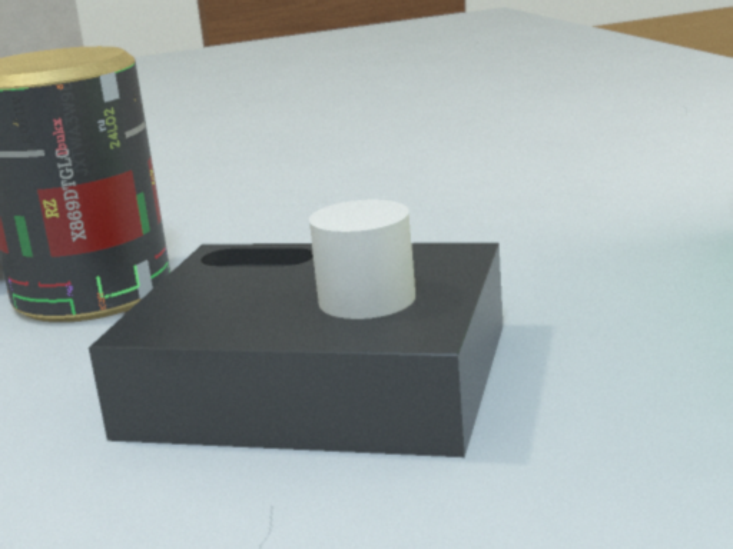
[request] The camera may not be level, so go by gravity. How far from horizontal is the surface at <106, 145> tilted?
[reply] 90°
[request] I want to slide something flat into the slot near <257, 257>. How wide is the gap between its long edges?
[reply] 0.8 inches
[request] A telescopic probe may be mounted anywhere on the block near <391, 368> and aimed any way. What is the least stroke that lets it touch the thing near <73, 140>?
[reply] 1.6 inches
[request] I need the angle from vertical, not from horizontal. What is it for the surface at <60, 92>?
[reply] 0°
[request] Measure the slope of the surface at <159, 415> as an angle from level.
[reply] 90°
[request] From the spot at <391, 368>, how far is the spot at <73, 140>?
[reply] 7.5 inches
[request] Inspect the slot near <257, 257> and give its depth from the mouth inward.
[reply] 0.3 inches
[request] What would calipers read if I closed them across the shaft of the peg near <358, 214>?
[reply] 1.3 inches
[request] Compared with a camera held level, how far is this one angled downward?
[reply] 21°
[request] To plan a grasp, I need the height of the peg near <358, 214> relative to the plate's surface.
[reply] 1.2 inches
